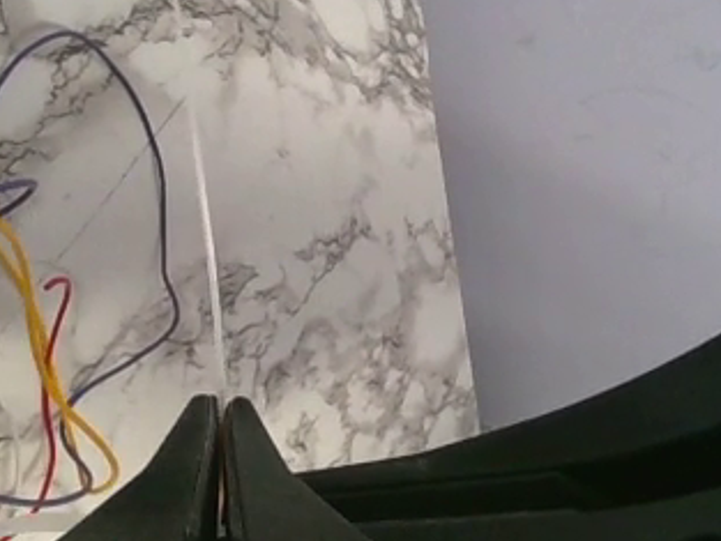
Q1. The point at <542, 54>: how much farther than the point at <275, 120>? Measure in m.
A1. 0.275 m.

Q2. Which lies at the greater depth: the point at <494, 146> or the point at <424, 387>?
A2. The point at <494, 146>.

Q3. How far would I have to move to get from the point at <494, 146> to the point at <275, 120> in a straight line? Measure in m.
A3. 0.335 m.

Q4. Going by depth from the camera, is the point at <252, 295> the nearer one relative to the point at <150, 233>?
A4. No.

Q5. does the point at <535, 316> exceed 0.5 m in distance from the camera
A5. Yes.

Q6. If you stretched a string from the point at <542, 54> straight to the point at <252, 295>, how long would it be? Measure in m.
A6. 0.402 m.

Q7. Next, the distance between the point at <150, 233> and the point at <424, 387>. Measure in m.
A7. 0.304 m.

